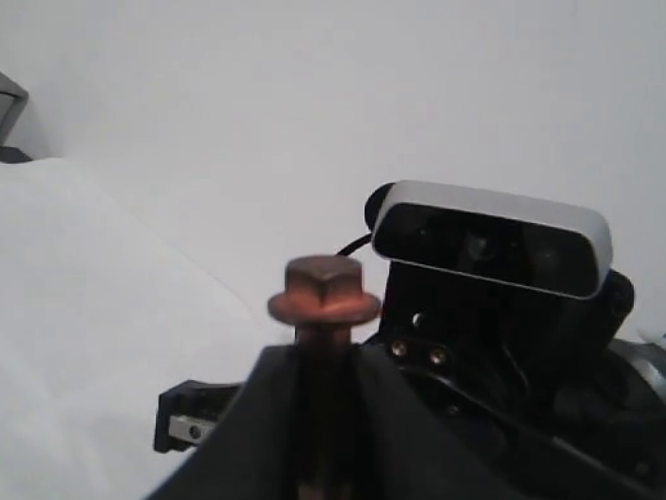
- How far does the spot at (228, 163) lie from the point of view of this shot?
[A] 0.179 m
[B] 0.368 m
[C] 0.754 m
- C
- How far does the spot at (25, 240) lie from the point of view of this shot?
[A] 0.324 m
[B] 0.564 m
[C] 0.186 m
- B
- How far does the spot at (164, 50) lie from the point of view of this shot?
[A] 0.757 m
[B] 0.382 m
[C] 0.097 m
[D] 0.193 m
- A
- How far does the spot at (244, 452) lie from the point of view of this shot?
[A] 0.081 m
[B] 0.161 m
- A
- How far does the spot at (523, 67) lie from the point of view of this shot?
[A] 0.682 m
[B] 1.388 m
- A
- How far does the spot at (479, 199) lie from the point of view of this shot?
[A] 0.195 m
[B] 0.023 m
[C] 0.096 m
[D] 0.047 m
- A
